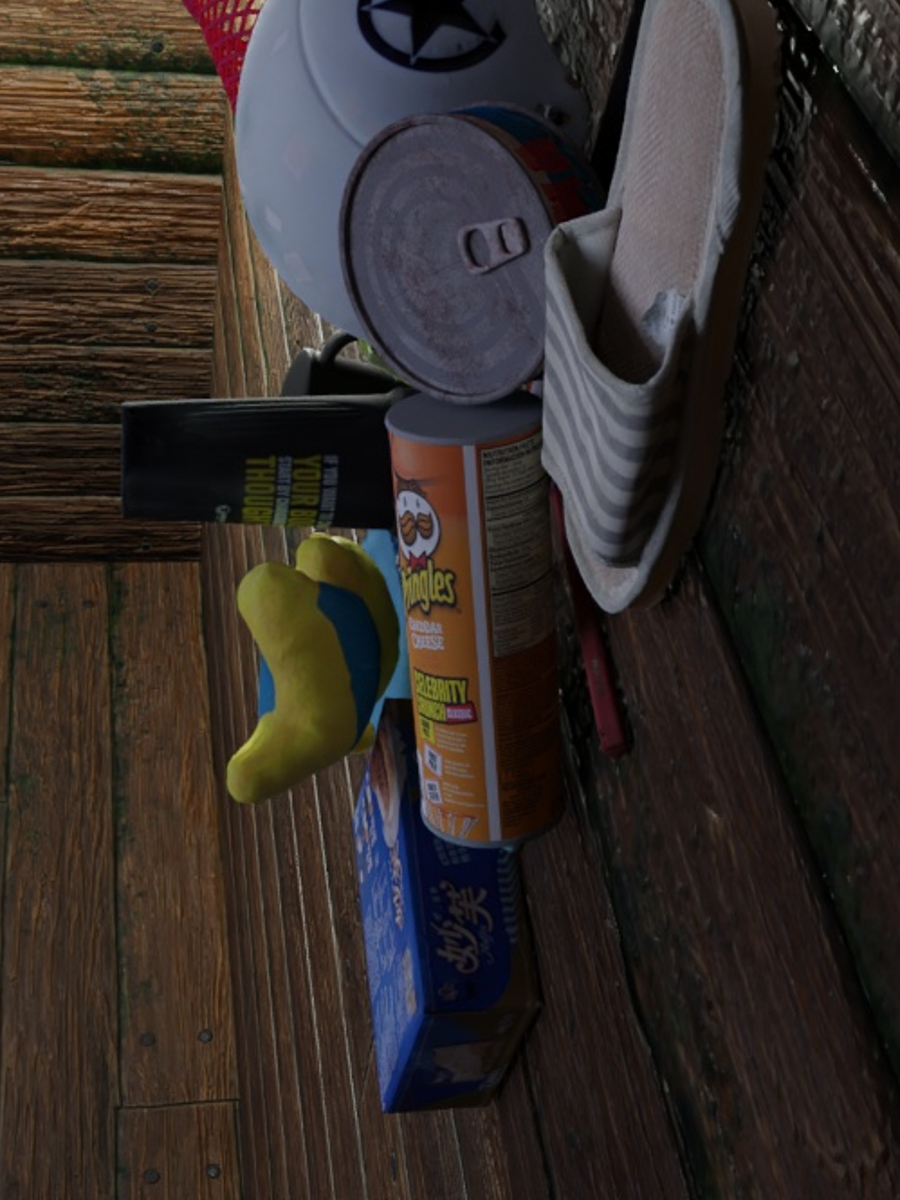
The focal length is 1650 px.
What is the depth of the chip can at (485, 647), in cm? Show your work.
Opposite edges: (465, 404), (500, 844)
True size parallel to the image plane ≈ 21.4 cm
Apparent size = √((500 − 465)² + (844 − 404)²) = 441 px
Depth = focal length × true size / apparent size = 1650 × 21.4 / 441 = 80.1 cm
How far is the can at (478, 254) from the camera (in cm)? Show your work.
Opposite edges: (473, 106), (473, 405)
True size parallel to the image plane ≈ 13.6 cm
Apparent size = 405 − 106 = 299 px
Depth = focal length × true size / apparent size = 1650 × 13.6 / 299 = 75.1 cm
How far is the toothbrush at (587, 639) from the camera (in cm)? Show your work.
Opposite edges: (561, 495), (616, 759)
True size parallel to the image plane ≈ 13.1 cm
Apparent size = √((616 − 561)² + (759 − 495)²) = 270 px
Depth = focal length × true size / apparent size = 1650 × 13.1 / 270 = 80.1 cm
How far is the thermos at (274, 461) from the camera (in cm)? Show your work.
Opposite edges: (122, 456), (389, 461)
True size parallel to the image plane ≈ 16.6 cm
Apparent size = √((389 − 122)² + (461 − 456)²) = 267 px
Depth = focal length × true size / apparent size = 1650 × 16.6 / 267 = 102.6 cm
